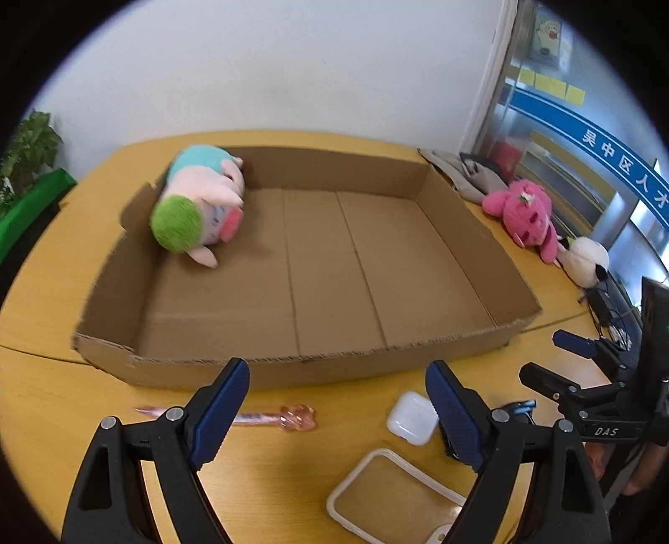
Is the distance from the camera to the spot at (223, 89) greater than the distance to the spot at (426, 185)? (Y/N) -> Y.
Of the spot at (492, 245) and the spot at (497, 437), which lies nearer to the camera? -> spot at (497, 437)
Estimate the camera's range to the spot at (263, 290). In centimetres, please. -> 26.5
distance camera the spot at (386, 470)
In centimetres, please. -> 17.3
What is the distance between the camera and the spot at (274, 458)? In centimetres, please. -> 16.7
